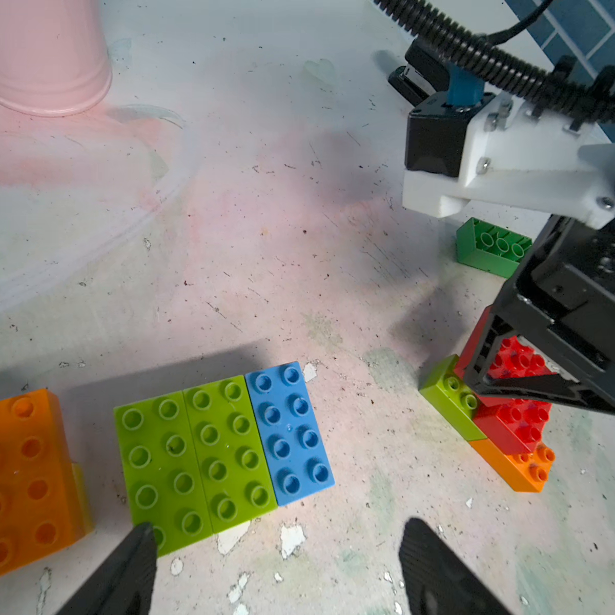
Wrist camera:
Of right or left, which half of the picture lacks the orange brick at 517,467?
left
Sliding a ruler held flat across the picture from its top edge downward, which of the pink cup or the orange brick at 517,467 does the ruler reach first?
the pink cup
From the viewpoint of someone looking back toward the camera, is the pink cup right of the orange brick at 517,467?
yes
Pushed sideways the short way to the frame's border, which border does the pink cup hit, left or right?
left
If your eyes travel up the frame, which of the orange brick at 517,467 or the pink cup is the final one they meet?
the pink cup
